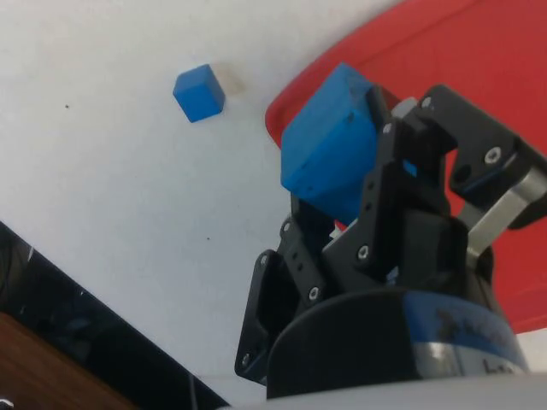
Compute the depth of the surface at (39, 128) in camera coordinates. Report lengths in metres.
roughly 0.465 m
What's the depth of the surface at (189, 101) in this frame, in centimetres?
roughly 40.2 cm
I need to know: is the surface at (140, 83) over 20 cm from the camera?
yes
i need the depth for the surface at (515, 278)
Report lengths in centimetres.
roughly 54.7 cm
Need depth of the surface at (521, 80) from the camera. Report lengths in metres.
roughly 0.401 m
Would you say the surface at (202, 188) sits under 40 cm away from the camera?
no
